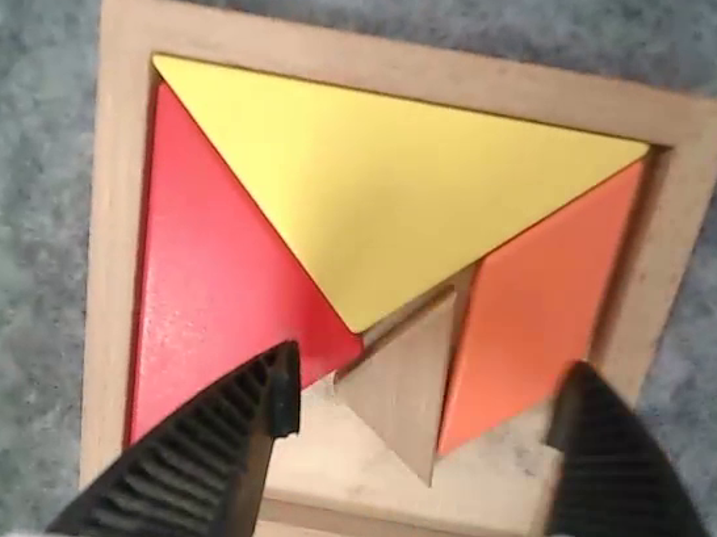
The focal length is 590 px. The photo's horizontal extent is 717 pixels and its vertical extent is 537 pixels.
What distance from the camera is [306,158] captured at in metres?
0.12

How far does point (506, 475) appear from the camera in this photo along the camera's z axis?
14.7 centimetres

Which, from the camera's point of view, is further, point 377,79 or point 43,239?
point 43,239

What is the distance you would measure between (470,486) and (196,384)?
71 mm

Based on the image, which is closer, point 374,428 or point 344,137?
point 344,137

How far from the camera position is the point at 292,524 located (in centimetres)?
14.6

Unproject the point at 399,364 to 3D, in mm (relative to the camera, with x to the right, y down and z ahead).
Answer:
(9, 21, 131)

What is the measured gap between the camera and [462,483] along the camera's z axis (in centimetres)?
14.8

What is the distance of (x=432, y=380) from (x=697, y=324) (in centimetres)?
6.1

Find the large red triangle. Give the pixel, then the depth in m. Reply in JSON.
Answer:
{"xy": [217, 284], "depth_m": 0.128}

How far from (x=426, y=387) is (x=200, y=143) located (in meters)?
0.07

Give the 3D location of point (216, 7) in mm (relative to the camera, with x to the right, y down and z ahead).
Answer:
(-29, -54, 121)

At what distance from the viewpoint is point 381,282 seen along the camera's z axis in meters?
0.13

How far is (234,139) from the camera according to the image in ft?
0.39

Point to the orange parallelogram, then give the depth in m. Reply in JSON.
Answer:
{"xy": [531, 323], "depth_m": 0.127}

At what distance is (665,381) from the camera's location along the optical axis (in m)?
0.14

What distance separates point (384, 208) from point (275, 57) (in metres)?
0.04

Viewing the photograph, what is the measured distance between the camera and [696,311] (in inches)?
5.37

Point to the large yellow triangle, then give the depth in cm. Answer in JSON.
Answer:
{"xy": [386, 205], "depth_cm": 12.1}
